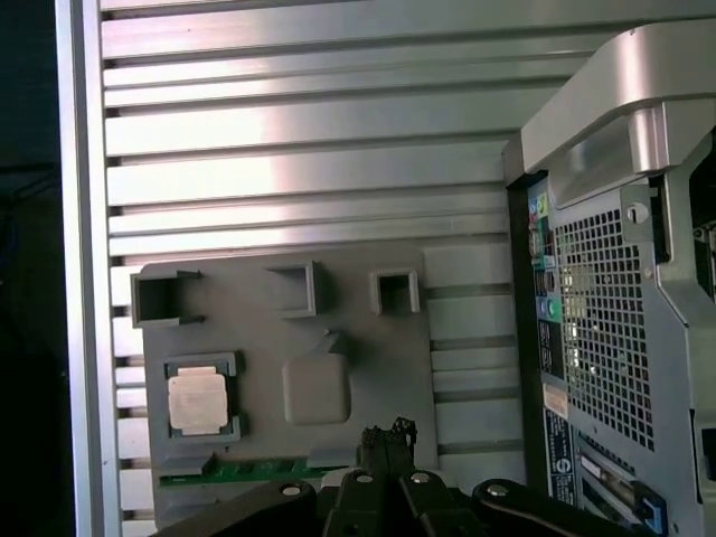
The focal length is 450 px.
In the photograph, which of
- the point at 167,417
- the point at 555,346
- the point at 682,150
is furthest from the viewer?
the point at 167,417

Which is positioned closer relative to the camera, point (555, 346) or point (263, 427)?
point (555, 346)

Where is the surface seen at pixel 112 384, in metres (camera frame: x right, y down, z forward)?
(-0.193, 0.087, 0.347)

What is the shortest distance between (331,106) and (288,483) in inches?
11.71

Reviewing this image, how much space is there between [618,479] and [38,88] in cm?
158.3

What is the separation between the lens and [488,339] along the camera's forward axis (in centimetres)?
33.8

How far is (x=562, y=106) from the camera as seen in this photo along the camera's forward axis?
0.23 m

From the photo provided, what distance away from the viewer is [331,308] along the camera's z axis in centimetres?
33.7

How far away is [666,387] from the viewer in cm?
18.1

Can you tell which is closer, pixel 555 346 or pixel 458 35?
pixel 555 346

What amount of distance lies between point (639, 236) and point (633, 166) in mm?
30

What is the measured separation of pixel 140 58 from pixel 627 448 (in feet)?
1.39

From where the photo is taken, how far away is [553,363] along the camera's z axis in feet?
0.97

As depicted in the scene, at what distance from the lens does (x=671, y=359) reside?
0.578 ft

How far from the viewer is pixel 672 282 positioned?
182mm

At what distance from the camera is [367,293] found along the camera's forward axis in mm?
336

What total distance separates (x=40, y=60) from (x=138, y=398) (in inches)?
53.35

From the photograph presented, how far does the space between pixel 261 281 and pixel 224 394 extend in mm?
87

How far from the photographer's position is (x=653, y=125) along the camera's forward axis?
0.18 m

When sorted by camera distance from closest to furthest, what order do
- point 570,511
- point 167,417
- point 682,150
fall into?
point 570,511 → point 682,150 → point 167,417

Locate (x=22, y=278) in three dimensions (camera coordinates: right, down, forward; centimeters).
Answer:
(-92.6, 0.9, 121.6)

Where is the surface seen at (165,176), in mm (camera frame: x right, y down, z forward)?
(-152, -78, 350)

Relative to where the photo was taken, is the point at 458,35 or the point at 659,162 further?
the point at 458,35
